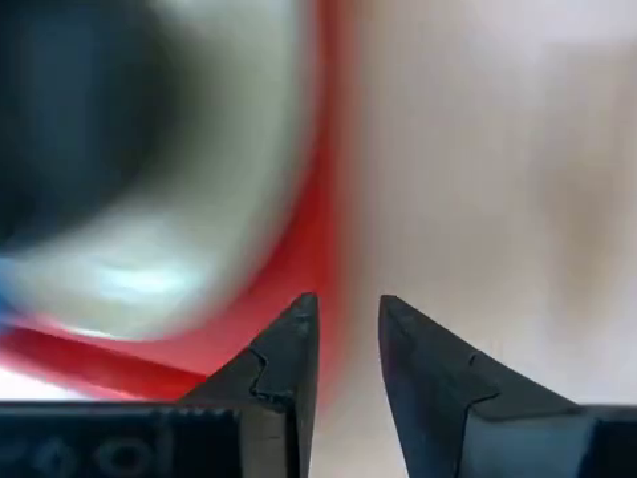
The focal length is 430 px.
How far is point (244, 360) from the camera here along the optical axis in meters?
0.069

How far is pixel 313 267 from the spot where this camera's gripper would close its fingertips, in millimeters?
77

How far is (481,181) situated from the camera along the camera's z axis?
159mm

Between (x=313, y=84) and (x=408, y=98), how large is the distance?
39mm

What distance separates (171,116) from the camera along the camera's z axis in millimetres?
190

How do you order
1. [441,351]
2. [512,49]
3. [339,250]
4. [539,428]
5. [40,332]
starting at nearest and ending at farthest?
[539,428] < [441,351] < [512,49] < [339,250] < [40,332]

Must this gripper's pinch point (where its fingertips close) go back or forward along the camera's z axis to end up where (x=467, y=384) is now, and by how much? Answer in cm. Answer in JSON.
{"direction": "back", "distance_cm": 4.6}

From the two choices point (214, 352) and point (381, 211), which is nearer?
point (381, 211)

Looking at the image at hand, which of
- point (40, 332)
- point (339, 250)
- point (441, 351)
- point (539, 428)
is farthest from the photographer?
point (40, 332)

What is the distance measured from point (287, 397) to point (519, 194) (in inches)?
4.97

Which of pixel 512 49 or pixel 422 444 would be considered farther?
pixel 512 49

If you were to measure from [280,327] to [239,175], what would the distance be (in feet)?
0.372

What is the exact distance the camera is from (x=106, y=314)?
206mm

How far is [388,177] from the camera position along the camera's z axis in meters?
0.171

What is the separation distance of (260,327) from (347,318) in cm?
4.0

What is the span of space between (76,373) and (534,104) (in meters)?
0.242

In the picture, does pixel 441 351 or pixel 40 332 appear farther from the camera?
pixel 40 332

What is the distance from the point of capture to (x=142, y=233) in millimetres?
196

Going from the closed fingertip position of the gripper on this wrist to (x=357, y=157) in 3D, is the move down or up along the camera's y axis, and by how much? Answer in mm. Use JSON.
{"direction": "up", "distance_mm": 53}

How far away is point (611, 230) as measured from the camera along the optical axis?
144 millimetres

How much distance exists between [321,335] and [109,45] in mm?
153

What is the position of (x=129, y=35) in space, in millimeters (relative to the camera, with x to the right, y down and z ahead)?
(-80, -87, 181)

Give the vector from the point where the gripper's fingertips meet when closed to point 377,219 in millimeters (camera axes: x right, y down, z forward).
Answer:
(15, -28, 65)

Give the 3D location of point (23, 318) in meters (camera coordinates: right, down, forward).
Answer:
(-0.158, 0.042, 0.226)

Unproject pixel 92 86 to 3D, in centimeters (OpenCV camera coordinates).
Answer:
(-9.6, -6.4, 18.0)

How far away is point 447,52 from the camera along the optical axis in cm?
15.8

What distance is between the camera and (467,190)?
161mm
